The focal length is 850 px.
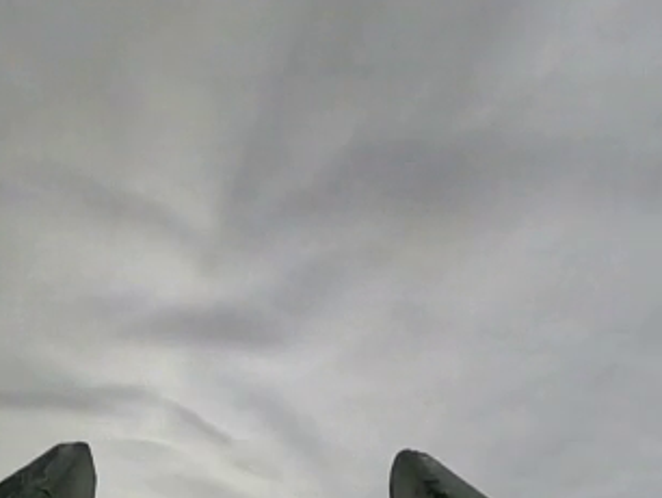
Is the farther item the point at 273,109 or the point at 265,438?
the point at 265,438

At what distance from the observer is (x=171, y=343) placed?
20.1cm

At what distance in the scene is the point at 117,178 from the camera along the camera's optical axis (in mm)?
186

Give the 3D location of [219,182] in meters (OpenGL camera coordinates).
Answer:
(-0.025, 0.014, -0.186)

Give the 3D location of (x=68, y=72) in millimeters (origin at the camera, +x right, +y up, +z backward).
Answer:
(-55, 36, -177)

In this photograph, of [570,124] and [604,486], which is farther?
[604,486]

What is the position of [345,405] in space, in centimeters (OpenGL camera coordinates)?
(0.3, -3.9, -20.7)

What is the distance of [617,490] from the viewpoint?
0.214 metres

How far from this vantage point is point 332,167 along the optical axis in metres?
0.185

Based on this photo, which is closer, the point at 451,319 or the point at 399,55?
the point at 399,55

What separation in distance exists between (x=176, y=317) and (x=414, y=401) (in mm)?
61

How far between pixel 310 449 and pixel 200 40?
102mm

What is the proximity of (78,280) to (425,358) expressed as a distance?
0.276 feet

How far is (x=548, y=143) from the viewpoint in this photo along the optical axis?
18.3 cm

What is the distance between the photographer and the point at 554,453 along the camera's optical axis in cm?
21.1

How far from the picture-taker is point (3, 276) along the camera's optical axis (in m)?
0.195

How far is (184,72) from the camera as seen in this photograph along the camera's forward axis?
0.582 feet

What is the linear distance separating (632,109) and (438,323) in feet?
0.198

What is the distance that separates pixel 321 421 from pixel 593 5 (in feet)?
0.357

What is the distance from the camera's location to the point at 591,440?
0.209 m

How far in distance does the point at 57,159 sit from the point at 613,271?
0.125m
